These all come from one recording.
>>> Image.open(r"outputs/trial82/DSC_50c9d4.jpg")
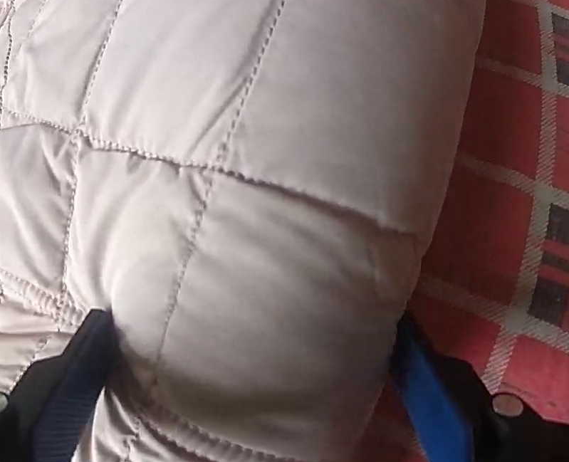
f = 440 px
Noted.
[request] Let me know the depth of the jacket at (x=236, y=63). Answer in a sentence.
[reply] The distance from the camera to the jacket at (x=236, y=63) is 3.7 in.
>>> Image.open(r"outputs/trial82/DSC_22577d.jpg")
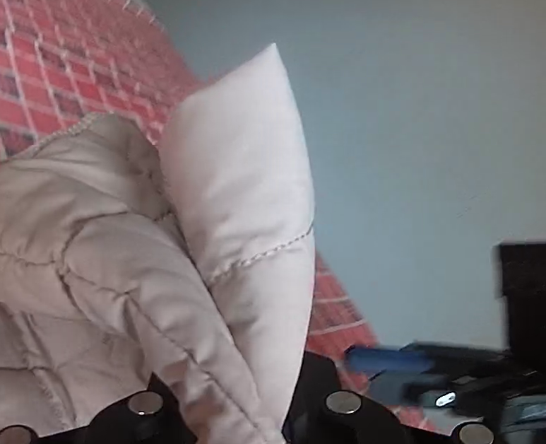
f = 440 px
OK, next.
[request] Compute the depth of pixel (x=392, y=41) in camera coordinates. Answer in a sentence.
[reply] The distance from the camera to pixel (x=392, y=41) is 46.6 in.
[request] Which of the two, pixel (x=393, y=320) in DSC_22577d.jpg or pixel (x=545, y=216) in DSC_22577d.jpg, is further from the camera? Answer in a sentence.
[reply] Between pixel (x=393, y=320) in DSC_22577d.jpg and pixel (x=545, y=216) in DSC_22577d.jpg, the more distant from the lens is pixel (x=393, y=320) in DSC_22577d.jpg.
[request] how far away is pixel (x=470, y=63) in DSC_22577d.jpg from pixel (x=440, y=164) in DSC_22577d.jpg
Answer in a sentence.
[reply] A straight line from pixel (x=440, y=164) in DSC_22577d.jpg to pixel (x=470, y=63) in DSC_22577d.jpg would be 12.1 in long.
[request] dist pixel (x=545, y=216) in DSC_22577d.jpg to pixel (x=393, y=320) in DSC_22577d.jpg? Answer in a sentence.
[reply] The estimated distance from pixel (x=393, y=320) in DSC_22577d.jpg to pixel (x=545, y=216) in DSC_22577d.jpg is 19.6 in.
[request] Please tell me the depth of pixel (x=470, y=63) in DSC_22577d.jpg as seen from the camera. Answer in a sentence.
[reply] Pixel (x=470, y=63) in DSC_22577d.jpg is at a depth of 42.3 in.
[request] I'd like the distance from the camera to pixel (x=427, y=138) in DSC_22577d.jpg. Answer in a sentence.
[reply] The estimated depth of pixel (x=427, y=138) in DSC_22577d.jpg from the camera is 44.3 in.
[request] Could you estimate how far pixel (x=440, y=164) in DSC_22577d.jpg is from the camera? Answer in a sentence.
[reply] As far as I can tell, pixel (x=440, y=164) in DSC_22577d.jpg is 43.6 in from the camera.
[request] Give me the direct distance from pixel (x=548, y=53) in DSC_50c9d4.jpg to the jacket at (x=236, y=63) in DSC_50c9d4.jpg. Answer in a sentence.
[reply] Measured in 3D, the distance from pixel (x=548, y=53) in DSC_50c9d4.jpg to the jacket at (x=236, y=63) in DSC_50c9d4.jpg is 5.0 in.
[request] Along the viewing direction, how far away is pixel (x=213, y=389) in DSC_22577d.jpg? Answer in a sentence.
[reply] Pixel (x=213, y=389) in DSC_22577d.jpg appears at a camera distance of 3.2 in.
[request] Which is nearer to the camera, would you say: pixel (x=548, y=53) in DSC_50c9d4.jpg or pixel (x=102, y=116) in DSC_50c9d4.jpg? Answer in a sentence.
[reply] In the comparison between pixel (x=548, y=53) in DSC_50c9d4.jpg and pixel (x=102, y=116) in DSC_50c9d4.jpg, the closer to the camera is pixel (x=102, y=116) in DSC_50c9d4.jpg.
